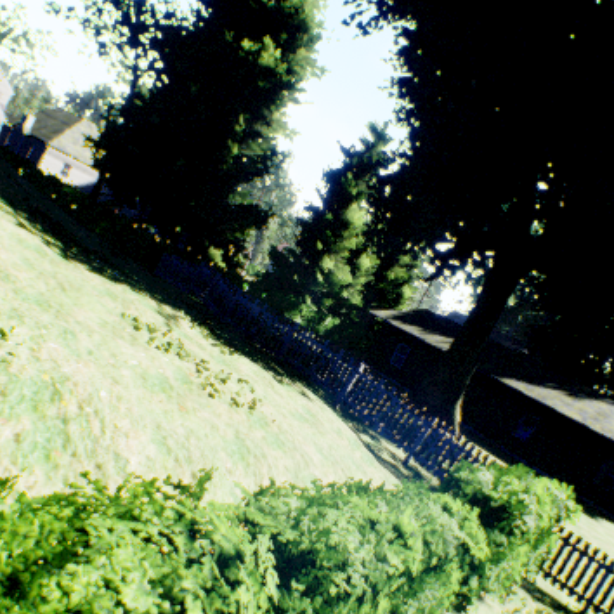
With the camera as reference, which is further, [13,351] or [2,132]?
[2,132]

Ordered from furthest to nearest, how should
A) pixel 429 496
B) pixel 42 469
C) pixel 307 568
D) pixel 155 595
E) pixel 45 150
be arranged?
pixel 45 150, pixel 429 496, pixel 42 469, pixel 307 568, pixel 155 595

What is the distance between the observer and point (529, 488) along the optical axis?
30.0ft

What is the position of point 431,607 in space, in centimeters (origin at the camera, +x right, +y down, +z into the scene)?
(170, 410, 709)

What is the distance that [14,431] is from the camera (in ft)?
18.1

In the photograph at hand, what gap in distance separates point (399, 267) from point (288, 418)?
42.7m

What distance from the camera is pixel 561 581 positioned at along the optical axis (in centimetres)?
1113

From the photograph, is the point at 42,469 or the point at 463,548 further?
the point at 463,548

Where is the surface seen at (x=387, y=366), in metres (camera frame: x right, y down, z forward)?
(5.74, 4.33, 38.23)

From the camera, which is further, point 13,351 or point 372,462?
point 372,462

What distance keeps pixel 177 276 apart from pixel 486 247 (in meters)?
16.9

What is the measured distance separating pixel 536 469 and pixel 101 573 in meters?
31.3

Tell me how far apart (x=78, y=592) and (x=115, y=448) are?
3.84m

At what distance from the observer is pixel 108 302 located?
9665 millimetres

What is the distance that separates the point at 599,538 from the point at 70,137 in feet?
208

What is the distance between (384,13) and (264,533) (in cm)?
1883

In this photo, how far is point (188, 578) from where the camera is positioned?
3.17 metres

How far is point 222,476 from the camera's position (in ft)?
23.8

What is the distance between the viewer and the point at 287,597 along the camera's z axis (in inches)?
163

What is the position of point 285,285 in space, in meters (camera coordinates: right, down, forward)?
(-1.46, -1.40, 41.79)

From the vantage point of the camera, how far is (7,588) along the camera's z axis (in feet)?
8.62

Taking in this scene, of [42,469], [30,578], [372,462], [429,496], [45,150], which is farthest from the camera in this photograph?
[45,150]

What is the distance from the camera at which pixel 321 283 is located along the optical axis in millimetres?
40438
